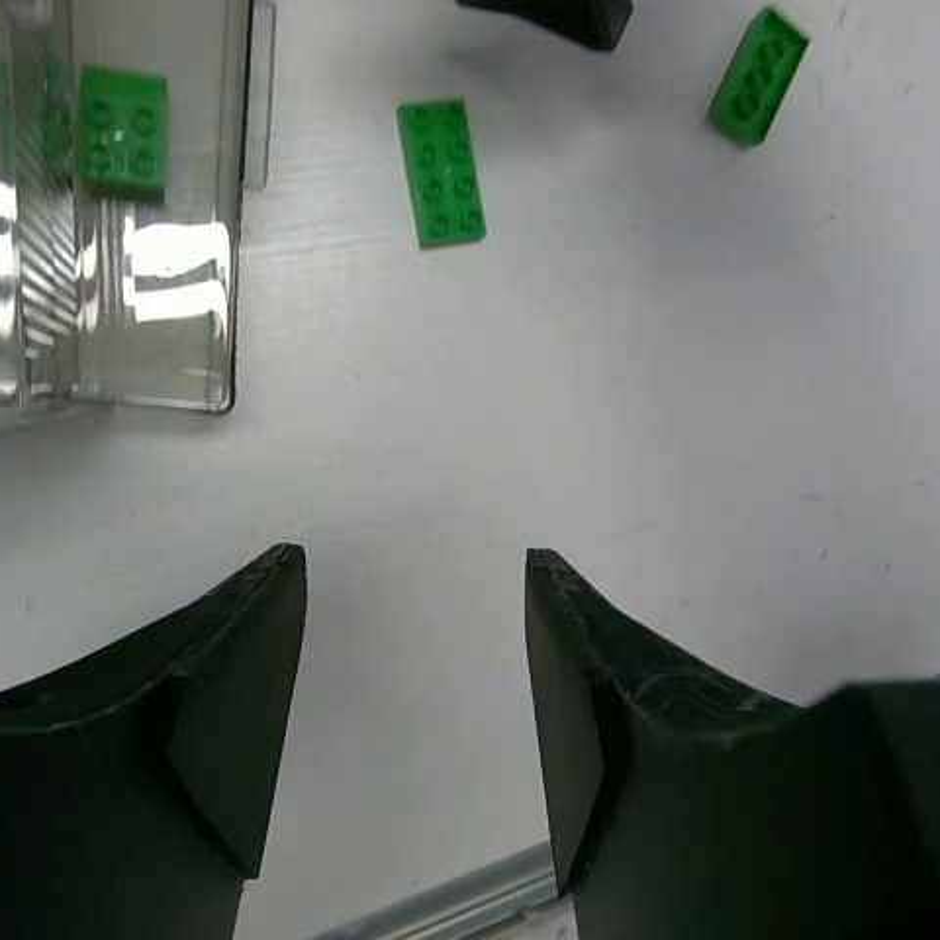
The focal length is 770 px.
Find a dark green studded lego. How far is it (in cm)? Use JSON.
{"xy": [122, 128], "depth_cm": 29.9}
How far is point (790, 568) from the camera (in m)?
0.452
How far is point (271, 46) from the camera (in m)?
0.337
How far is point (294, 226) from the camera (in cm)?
34.8
